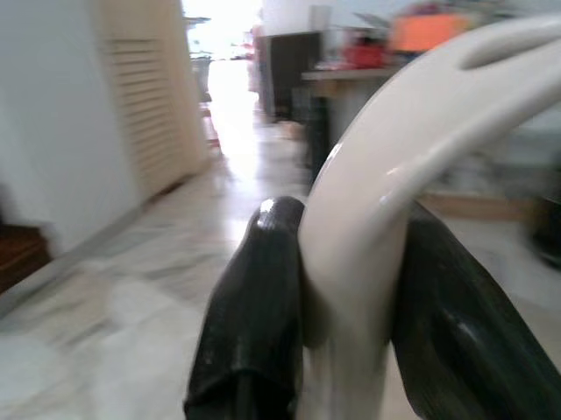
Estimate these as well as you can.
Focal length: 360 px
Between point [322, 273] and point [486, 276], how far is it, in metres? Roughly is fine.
0.03 metres
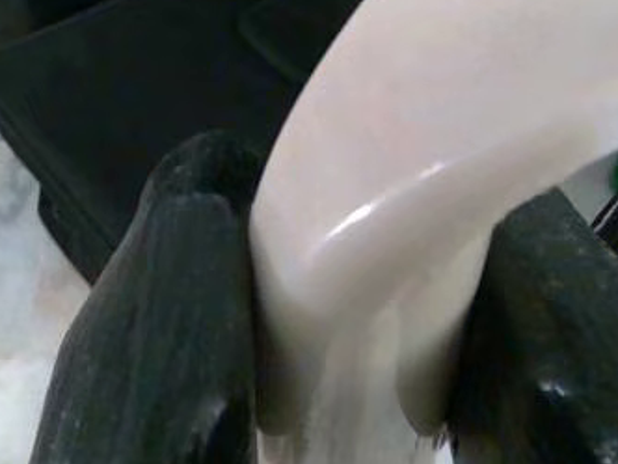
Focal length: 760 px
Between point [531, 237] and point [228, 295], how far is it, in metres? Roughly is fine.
0.03 metres
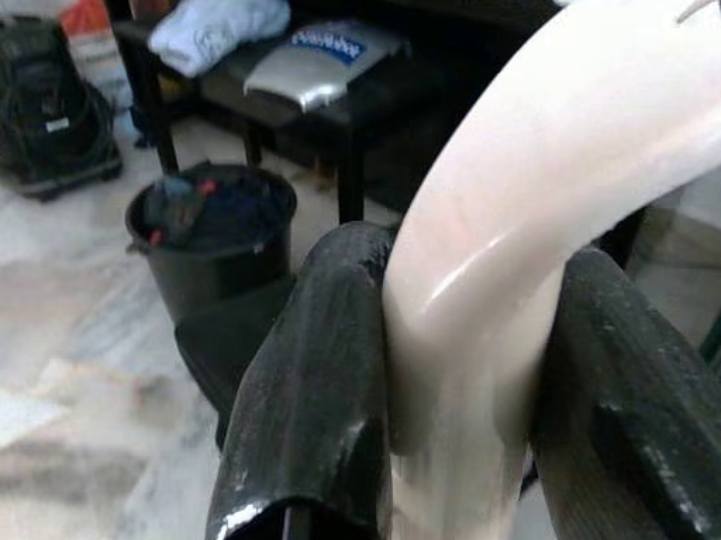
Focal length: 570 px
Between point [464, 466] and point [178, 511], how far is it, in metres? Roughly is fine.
0.89 metres
